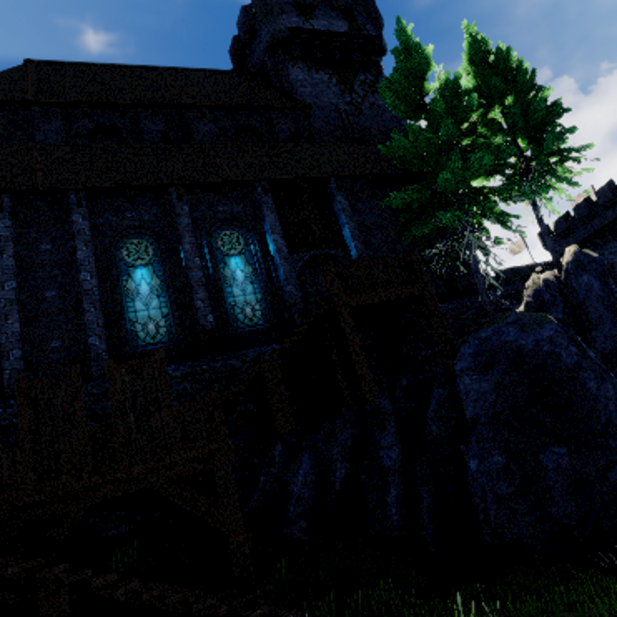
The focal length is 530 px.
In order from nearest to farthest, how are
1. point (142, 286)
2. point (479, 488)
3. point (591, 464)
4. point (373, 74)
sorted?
point (591, 464) → point (479, 488) → point (142, 286) → point (373, 74)

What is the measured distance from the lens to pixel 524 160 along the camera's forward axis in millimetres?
21591

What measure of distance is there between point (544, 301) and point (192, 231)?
13.0m

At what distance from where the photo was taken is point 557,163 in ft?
70.8

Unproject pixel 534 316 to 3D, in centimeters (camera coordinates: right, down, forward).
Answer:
(650, 17, 1494)

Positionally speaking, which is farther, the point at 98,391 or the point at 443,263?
the point at 443,263

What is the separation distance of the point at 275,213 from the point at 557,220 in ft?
117

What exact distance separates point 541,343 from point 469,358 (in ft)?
6.42

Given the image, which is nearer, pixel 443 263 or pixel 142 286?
pixel 142 286

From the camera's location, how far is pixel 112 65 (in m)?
26.3

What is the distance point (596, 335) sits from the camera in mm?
18754

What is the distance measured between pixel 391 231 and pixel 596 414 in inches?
386

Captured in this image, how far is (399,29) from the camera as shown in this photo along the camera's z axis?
20.5 m

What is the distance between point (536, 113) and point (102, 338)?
18244 millimetres

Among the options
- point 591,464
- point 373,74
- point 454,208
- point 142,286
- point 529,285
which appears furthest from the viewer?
point 373,74

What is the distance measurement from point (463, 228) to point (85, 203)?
12.2m

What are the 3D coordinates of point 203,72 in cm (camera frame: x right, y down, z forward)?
(-566, -1296, 2798)

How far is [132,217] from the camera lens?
56.9ft

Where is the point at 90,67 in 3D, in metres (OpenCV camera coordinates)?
(-10.68, -11.99, 25.68)

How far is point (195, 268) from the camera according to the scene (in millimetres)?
16957

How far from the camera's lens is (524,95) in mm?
21520

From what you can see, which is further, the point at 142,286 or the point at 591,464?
the point at 142,286

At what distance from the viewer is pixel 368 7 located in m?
29.2
